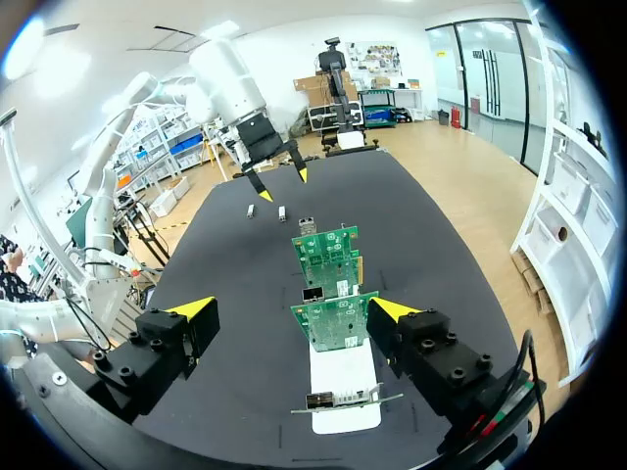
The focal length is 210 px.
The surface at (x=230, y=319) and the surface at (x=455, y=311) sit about 35.2 cm from each other.
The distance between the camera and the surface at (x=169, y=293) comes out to 37.8 cm.
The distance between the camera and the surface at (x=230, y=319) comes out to 30.6 cm.
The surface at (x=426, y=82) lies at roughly 289.5 cm from the camera.
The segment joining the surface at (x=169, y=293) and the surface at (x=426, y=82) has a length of 500.6 cm.
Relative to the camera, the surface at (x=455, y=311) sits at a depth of 21.8 cm.
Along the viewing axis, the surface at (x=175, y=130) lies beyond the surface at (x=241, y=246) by 256.3 cm.
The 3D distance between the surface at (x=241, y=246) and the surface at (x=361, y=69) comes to 402.4 cm.
